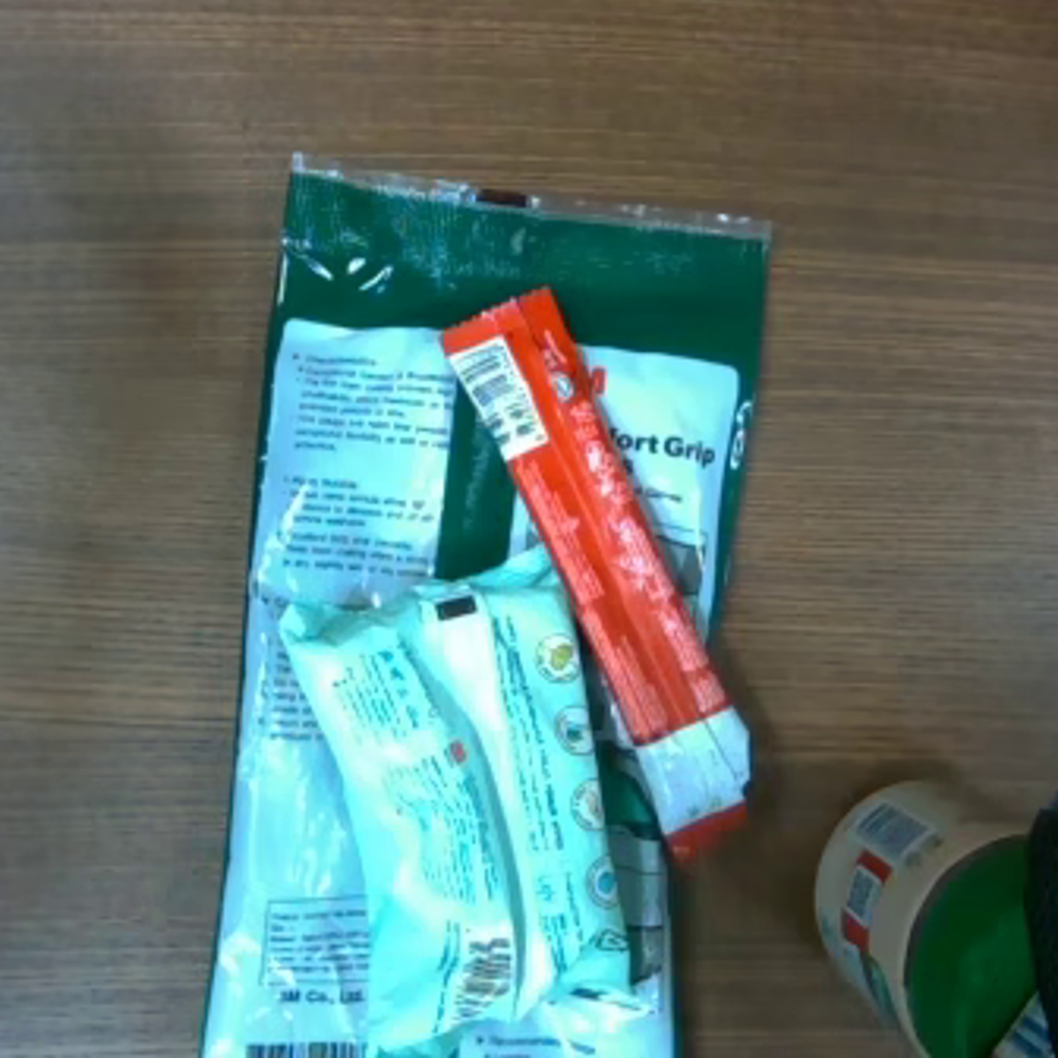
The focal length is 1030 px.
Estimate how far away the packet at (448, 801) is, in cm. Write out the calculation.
Physical span ≈ 6.4 cm
Opposite edges: (353, 822), (597, 771)
Span in the image = √((597 − 353)² + (822 − 771)²) = 249 px
Distance = focal length × physical span ÷ span in the image = 1030 × 6.4 ÷ 249 = 26.5 cm
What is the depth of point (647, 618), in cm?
26.9
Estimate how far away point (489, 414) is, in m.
0.274
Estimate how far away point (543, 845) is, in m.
0.255
